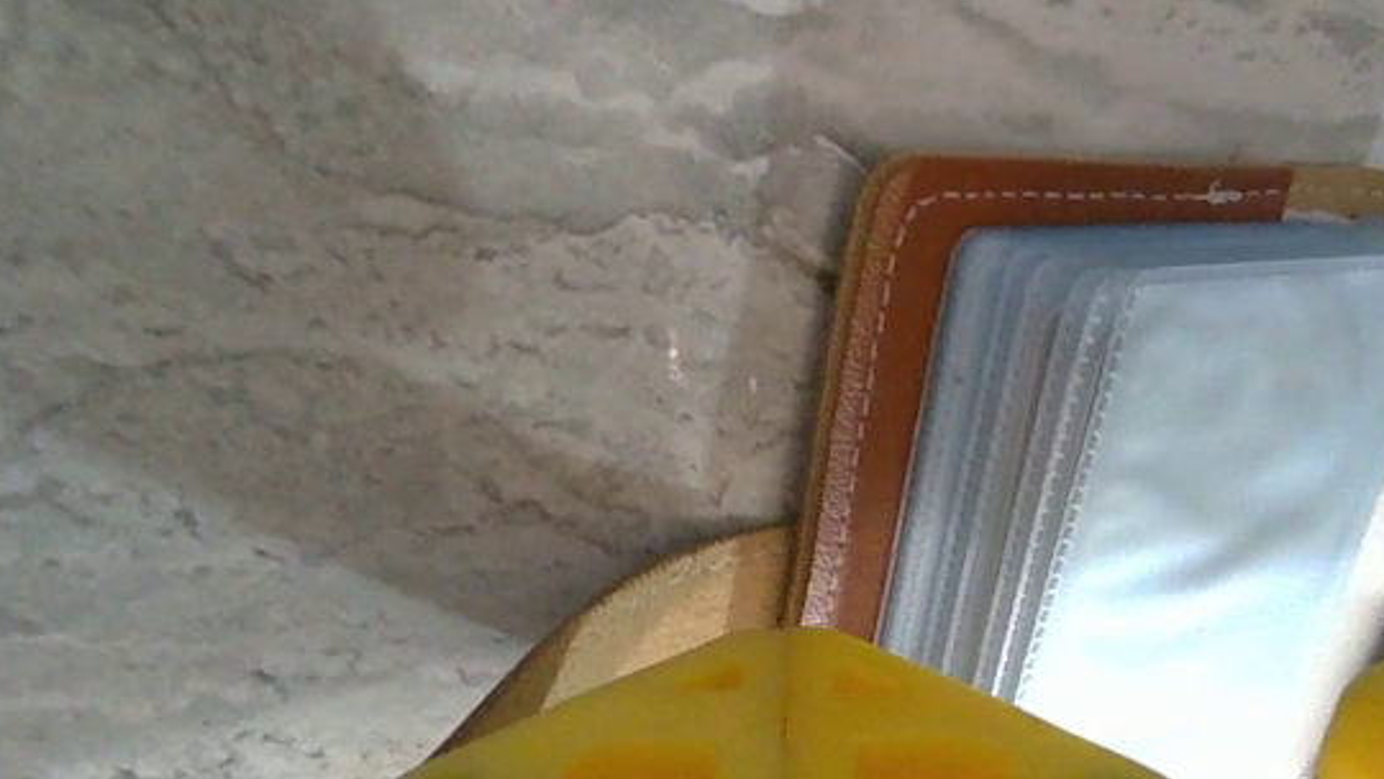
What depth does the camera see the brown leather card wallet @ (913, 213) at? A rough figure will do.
4 inches.

